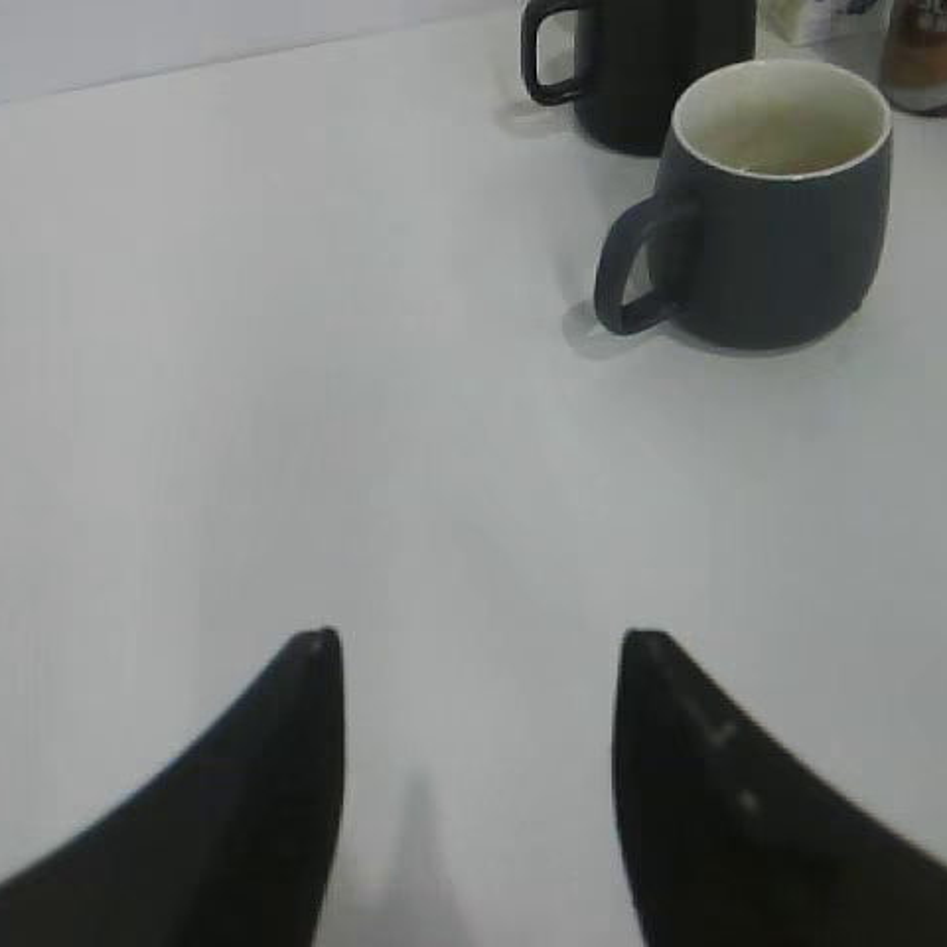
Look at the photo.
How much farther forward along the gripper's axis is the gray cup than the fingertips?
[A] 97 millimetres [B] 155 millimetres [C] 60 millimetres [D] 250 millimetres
[D] 250 millimetres
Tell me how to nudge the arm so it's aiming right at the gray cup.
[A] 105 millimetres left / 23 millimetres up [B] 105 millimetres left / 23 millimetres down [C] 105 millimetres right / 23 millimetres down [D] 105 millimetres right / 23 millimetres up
[D] 105 millimetres right / 23 millimetres up
